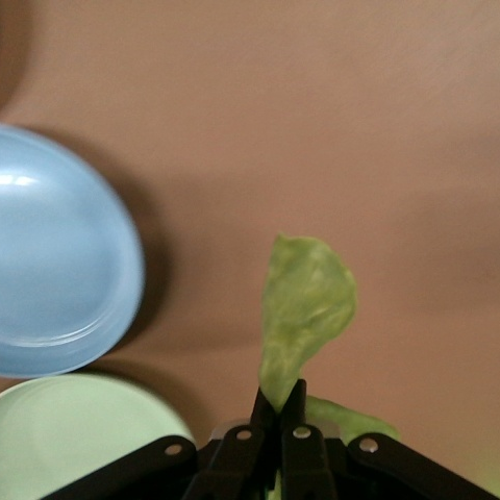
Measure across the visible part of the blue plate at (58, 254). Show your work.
Physical size ≈ 17.7 cm
Edge pixels: (58, 145), (58, 372)
Apparent size = 372 - 145 = 227 px
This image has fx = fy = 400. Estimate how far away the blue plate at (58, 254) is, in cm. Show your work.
Distance = focal length · physical size / apparent size = 400 · 17.7 / 227 = 31.2 cm
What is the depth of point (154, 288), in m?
0.328
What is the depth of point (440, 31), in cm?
28.3
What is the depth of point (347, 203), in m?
0.318
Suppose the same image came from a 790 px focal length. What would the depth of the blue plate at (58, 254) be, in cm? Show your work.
Distance = focal length · physical size / apparent size = 790 · 17.7 / 227 = 61.6 cm
